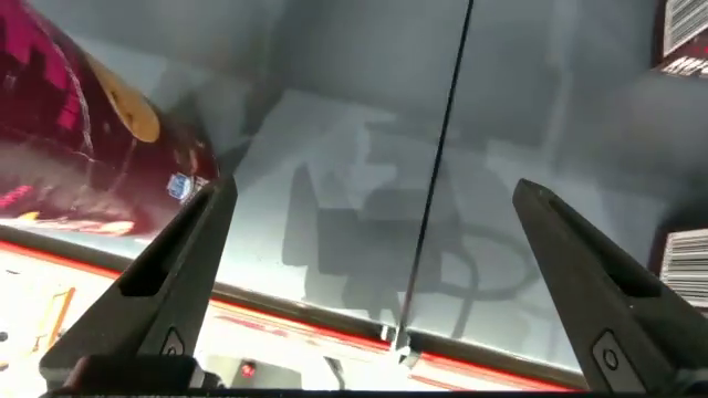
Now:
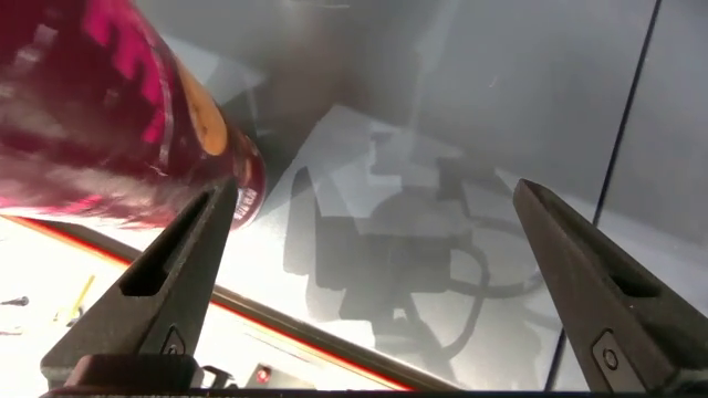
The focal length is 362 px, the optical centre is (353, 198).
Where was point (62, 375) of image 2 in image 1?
on the gripper
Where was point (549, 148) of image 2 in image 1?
[389, 77]
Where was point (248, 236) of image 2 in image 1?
hidden
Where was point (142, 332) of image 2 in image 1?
on the gripper
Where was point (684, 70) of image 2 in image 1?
out of view
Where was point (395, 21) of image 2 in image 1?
out of view
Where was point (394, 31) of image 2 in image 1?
out of view
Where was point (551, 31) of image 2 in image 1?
out of view
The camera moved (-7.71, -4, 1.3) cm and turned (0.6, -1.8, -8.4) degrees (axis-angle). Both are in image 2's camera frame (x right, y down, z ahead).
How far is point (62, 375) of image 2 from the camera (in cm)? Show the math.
Same point in image 1: it moves with the camera, so can't triangulate
Depth ≈ 6.1 cm
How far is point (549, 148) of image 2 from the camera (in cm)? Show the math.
Same point in image 1: (389, 77)
Lens distortion: small
Corrected for the turn = (389, 77) rotated by (-0.6, 1.8, 8.4) degrees = (417, 88)
Parallax in x = 417 - 549 = -132 px
Pixels from centre = 417 - 353 = 64 px
Depth = (focal length × move right - pixels from centre × move ahead) / parallax = (362 × (-7.71) - 64 × 1.3) / (-132) = (-2791.02 - 83.2) / (-132) = -2874.22 / (-132) = 21.8 cm
